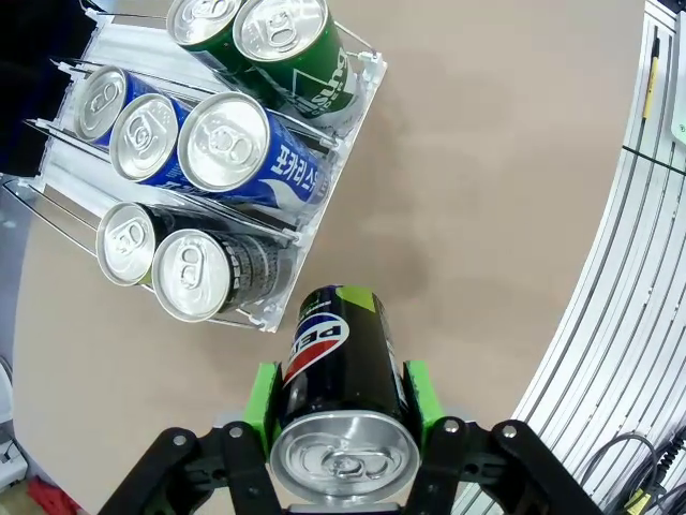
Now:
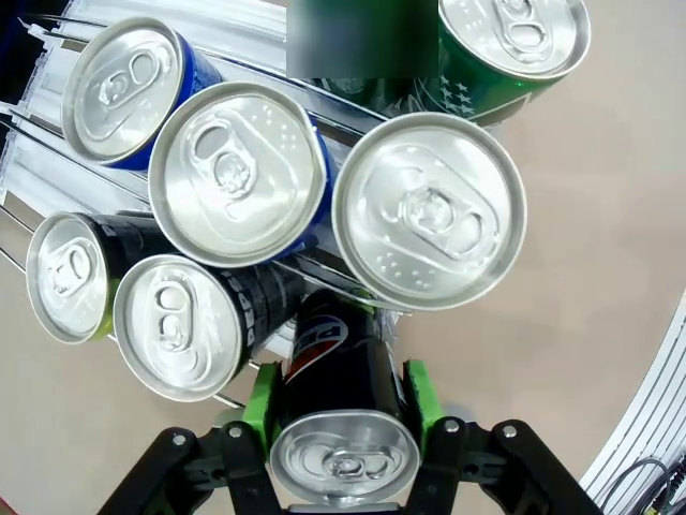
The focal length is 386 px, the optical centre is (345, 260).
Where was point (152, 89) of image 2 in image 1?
[113, 102]
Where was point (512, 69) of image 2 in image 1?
[271, 58]
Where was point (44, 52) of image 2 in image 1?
[71, 82]
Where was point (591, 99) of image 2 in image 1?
[468, 71]
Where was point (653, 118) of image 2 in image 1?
[540, 78]
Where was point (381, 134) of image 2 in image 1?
[199, 108]
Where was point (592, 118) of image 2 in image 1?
[469, 86]
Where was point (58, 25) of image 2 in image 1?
[80, 62]
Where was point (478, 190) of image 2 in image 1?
[246, 126]
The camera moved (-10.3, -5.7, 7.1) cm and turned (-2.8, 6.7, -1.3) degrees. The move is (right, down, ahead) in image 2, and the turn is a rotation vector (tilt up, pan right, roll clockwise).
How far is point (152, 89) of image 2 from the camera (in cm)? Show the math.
In image 1: (113, 102)
Lens distortion: too large to triangulate
Depth ≈ 10.1 cm
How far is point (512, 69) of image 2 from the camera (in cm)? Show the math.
In image 1: (271, 58)
Lens distortion: too large to triangulate
Depth ≈ 9.4 cm
